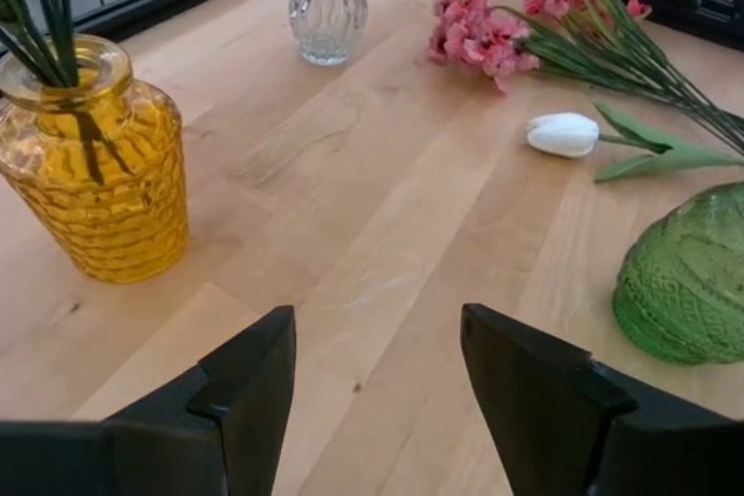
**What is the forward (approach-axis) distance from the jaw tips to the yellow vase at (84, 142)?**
Roughly 6.8 centimeters.

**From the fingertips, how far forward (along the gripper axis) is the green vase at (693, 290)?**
7.9 centimeters.

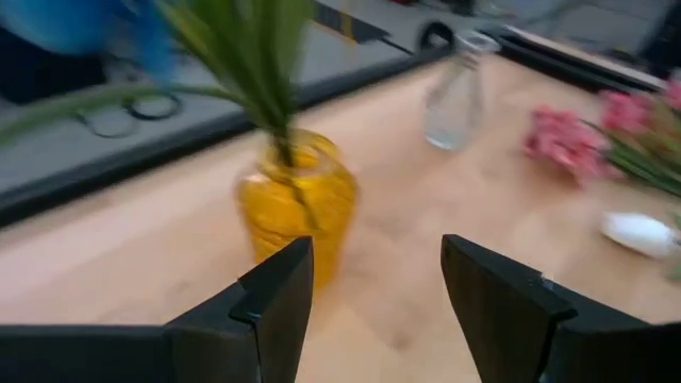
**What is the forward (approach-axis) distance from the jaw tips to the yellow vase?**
Roughly 7.3 centimeters.

